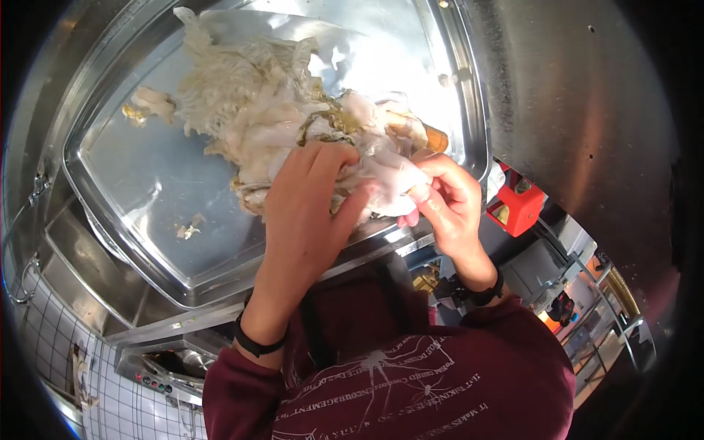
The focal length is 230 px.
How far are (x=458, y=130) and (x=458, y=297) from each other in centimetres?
24.6

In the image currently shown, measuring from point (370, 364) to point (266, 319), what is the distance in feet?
0.47

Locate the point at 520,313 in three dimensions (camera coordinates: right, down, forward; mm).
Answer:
(247, 137, 216)

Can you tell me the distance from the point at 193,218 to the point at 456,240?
32.5 cm

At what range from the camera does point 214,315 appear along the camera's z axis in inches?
15.93

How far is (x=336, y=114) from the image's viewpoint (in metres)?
0.21

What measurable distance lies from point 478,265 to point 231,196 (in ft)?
1.05

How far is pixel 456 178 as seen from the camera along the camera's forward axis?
0.17m

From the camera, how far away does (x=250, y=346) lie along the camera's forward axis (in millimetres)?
213

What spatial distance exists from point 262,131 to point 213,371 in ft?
0.97

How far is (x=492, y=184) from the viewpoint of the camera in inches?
37.60

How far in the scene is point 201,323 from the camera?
42.1cm

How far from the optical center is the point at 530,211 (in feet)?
3.57

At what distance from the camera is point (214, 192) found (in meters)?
0.26

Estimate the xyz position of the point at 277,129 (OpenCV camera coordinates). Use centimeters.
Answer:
(-6.8, -8.9, 21.9)

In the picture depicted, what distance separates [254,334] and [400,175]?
0.22 m

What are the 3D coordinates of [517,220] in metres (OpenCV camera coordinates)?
(1.118, 0.040, 1.120)

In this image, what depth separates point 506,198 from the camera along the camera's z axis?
1.15 meters
